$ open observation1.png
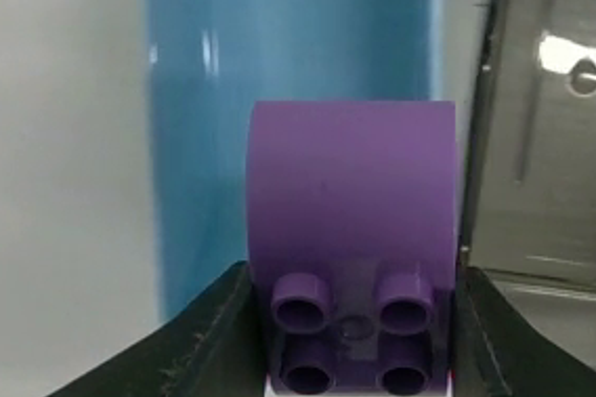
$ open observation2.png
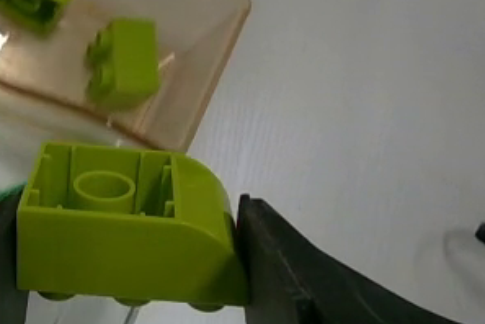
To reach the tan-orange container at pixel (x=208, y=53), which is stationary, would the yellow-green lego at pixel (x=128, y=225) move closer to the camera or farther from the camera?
farther

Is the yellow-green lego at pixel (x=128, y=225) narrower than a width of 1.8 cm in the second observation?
nope

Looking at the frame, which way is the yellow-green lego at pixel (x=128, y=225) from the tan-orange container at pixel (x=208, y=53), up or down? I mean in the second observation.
down

